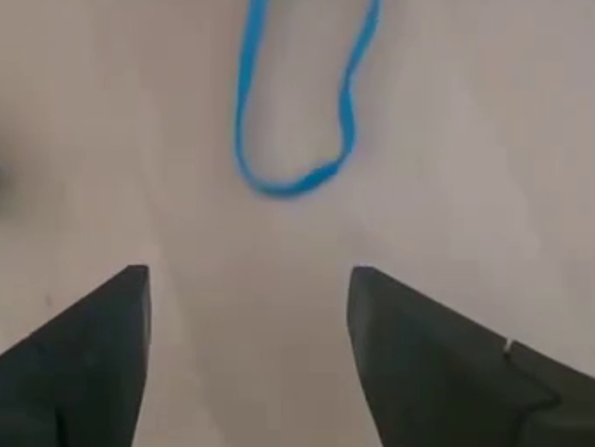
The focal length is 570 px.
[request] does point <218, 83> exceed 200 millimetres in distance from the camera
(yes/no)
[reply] no
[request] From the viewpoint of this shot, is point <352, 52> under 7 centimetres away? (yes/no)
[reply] no
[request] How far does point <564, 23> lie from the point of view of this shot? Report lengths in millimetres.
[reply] 161 millimetres
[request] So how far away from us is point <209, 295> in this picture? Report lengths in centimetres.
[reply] 14.9 centimetres
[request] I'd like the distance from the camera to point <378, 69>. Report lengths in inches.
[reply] 6.2 inches
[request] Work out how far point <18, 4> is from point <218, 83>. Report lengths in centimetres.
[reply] 6.5 centimetres
